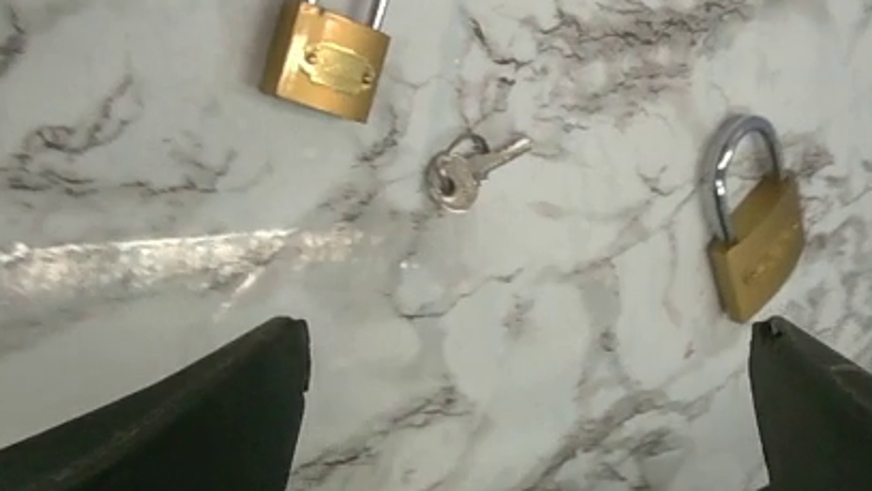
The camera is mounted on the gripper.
Query: In OpenGL-style texture coordinates with v = 0 at the bottom of the image, which has the smaller v, the silver key at 455,176 or the brass padlock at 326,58?
(A) the brass padlock
(B) the silver key
Result: (B)
Query: Is the brass padlock in the direction the gripper goes when it moves left in the camera image?
(A) yes
(B) no
Result: (A)
